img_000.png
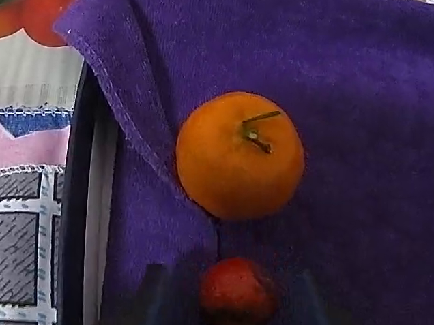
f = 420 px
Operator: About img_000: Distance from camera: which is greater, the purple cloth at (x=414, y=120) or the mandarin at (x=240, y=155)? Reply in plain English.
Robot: I think the purple cloth.
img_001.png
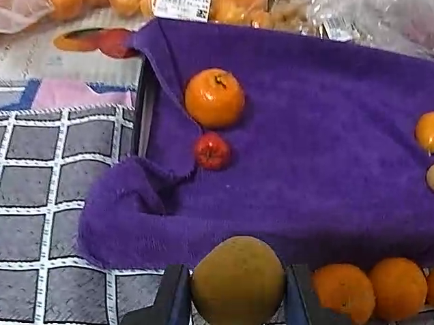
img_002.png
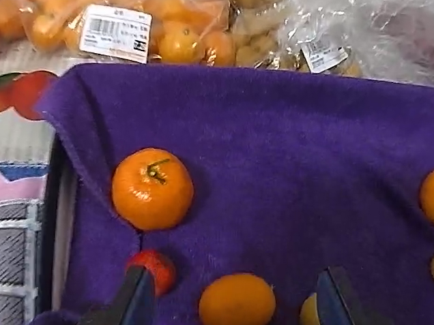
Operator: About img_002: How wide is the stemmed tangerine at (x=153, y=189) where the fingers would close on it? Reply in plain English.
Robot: Maybe 42 mm.
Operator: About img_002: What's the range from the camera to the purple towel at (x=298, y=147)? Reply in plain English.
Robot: That's 283 mm.
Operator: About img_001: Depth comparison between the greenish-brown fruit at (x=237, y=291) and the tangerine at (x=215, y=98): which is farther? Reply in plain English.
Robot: The tangerine is further.
